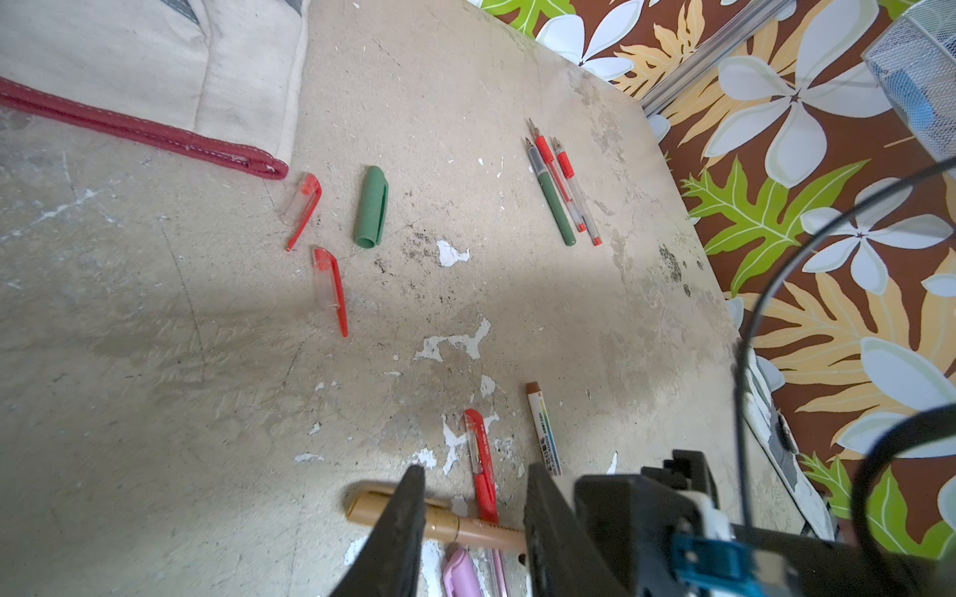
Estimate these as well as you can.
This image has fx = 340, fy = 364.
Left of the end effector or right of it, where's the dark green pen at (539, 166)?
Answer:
right
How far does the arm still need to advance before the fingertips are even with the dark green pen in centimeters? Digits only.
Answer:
32.3
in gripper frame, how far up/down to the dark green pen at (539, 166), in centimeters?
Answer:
up: 4.0
